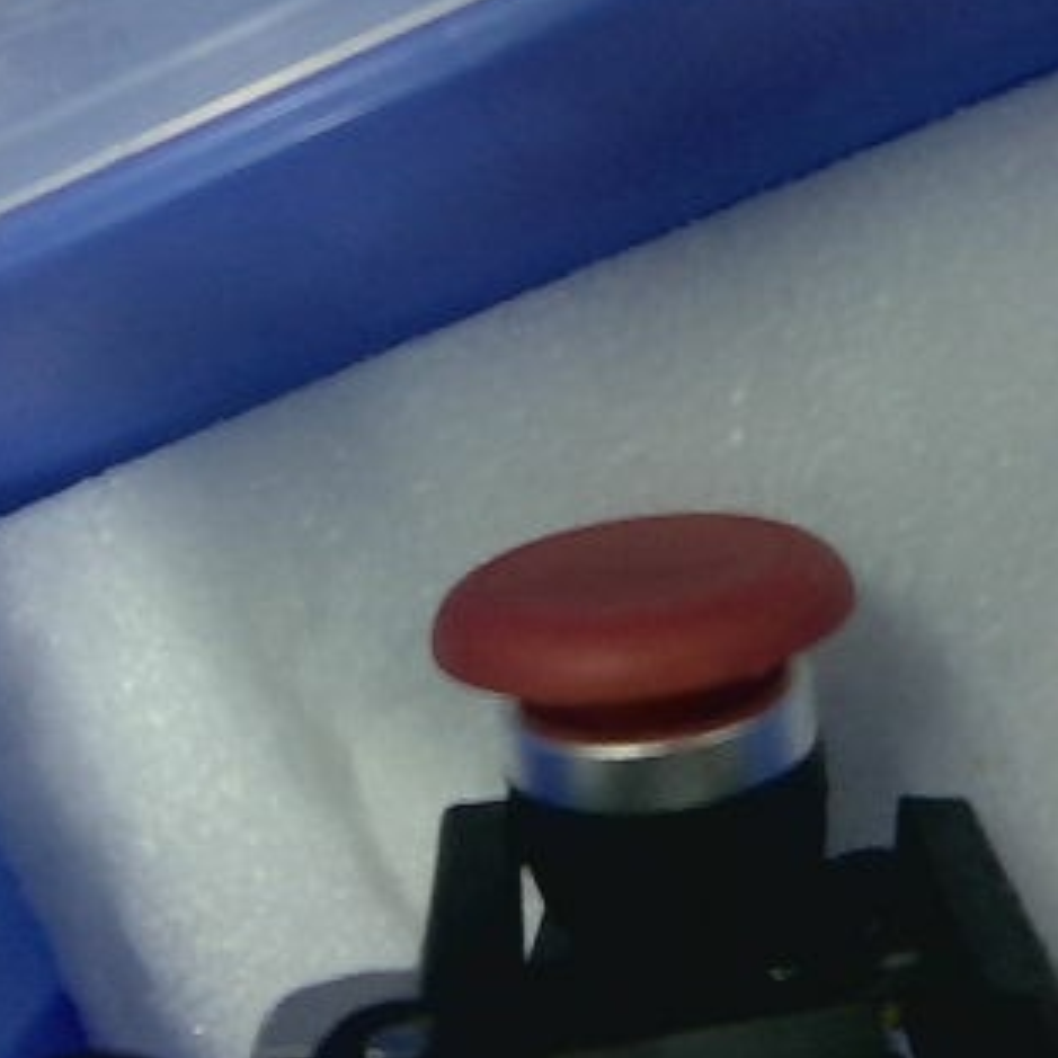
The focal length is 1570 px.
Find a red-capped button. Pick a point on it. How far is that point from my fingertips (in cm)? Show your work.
Where the fingertips would meet: pixel (705, 899), depth ~ 16.0 cm
Red-capped button: pixel (630, 616), depth ~ 13.3 cm
Ahead = object depth - fingertip depth = 13.3 - 16.0 = -2.7 cm
Right of the fingertips ~ -0.8 cm
Down from the fingertips ~ -3.4 cm
Total distance = sqrt(ahead**2 + right**2 + down**2) = sqrt((-2.7)**2 + (-0.8)**2 + (-3.4)**2) = 4.4 cm
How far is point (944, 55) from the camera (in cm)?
15.1
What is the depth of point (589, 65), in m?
0.13
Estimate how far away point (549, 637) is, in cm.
13.3
